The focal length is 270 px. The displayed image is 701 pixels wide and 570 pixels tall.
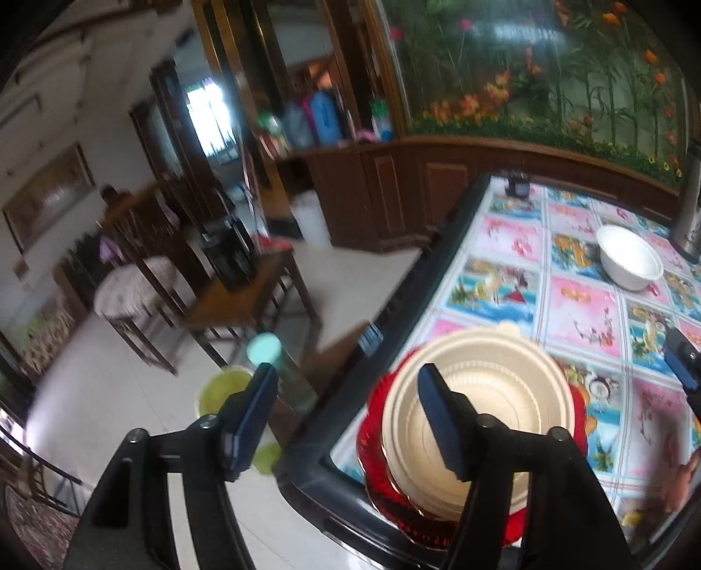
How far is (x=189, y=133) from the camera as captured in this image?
101.05 inches

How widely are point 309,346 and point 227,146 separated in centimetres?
363.7

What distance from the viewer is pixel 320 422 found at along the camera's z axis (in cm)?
26.0

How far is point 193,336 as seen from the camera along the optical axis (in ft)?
3.192

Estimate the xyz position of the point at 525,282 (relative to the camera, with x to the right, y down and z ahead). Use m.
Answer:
(0.261, -0.021, 0.334)

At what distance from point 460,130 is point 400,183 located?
1.599 ft

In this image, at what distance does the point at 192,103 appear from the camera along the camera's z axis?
261.0 centimetres

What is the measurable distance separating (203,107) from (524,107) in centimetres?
399.5

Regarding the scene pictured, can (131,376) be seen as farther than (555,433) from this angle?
Yes

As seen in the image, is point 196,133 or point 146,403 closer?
point 146,403

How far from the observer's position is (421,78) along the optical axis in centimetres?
104.1

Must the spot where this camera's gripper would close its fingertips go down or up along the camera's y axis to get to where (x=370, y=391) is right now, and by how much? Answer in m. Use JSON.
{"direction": "down", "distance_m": 0.067}

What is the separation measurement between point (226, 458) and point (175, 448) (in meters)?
0.019

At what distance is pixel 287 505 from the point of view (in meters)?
0.737

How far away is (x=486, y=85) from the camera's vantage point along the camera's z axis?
2.822 feet

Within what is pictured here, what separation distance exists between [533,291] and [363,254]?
1534mm

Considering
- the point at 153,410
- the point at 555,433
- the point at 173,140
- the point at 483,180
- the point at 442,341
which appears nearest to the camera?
the point at 555,433

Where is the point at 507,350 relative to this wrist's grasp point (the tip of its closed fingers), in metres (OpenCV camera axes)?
(0.128, 0.009, 0.055)

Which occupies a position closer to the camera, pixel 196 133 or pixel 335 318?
pixel 335 318

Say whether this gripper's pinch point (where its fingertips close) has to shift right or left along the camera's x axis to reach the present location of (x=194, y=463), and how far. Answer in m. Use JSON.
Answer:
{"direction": "left", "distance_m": 0.041}

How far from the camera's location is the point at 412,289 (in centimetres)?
38.2

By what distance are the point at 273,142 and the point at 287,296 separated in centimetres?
125.6

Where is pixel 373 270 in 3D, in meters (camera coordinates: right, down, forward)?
(0.164, -0.159, 1.653)

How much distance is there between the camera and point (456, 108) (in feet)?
3.432

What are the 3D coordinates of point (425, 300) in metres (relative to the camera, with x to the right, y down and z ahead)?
(0.107, 0.005, 0.359)

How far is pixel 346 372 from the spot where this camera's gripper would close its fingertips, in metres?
0.185

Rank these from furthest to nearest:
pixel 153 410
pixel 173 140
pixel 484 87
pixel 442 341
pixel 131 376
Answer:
pixel 173 140 > pixel 131 376 > pixel 153 410 > pixel 484 87 > pixel 442 341
